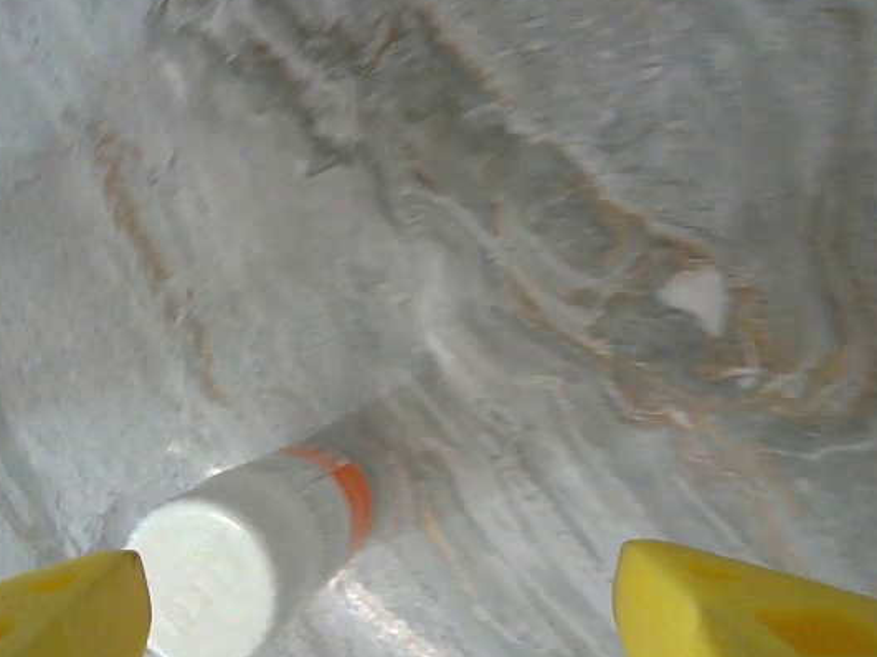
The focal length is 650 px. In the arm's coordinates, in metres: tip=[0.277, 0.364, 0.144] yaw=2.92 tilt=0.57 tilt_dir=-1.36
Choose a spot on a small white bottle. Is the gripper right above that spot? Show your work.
Small white bottle: at (237, 553)
Going straight down, the gripper lands at: (477, 465)
Offset right in the image: about -0.045 m
Offset up in the image: about -0.010 m
Image right, in the arm's axes = (cos(yaw), sin(yaw)) = (cos(2.92), sin(2.92)) = (-0.976, 0.220)
Image up, in the arm's axes = (-sin(yaw), cos(yaw)) = (-0.220, -0.976)
Move = offset right * image right + offset up * image up = -0.045 * (-0.976, 0.220) + (-0.010) * (-0.220, -0.976) = (0.046, 0.000) m
Target = tip + move = (0.277, 0.364) + (0.046, 0.000) = (0.323, 0.364) m
Distance to move = sqrt(0.046^2 + 0.000^2) = 0.046 m
Lined up (within 0.02 m)? 0.046 >= 0.02, so no
